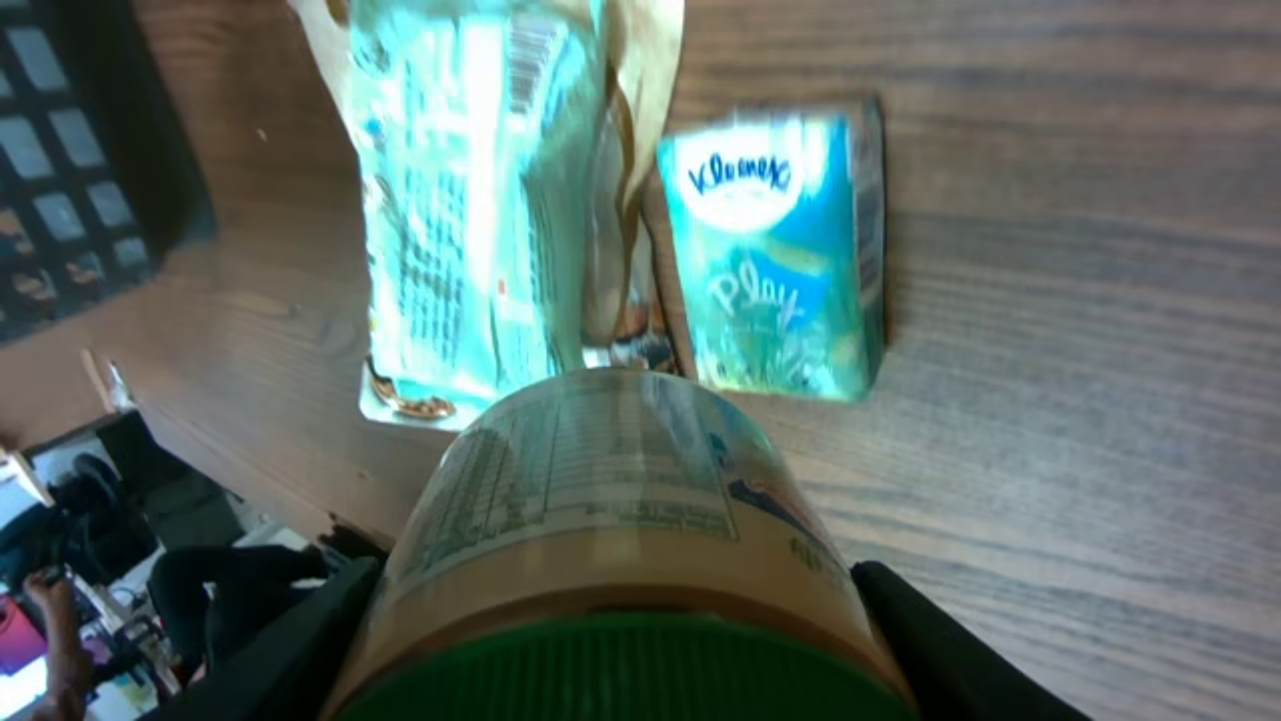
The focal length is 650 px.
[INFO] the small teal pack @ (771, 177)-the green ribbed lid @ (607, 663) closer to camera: The green ribbed lid.
